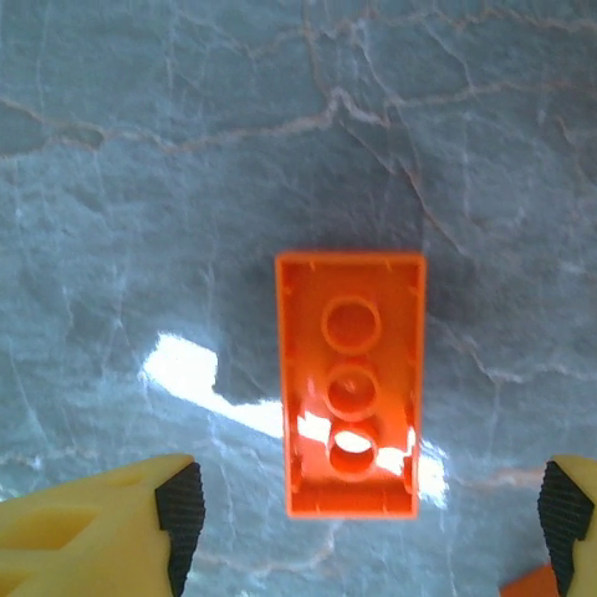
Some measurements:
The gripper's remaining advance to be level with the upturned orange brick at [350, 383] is 0.9 inches.
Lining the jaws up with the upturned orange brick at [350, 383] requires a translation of 0.2 inches to the left and 0.2 inches up.
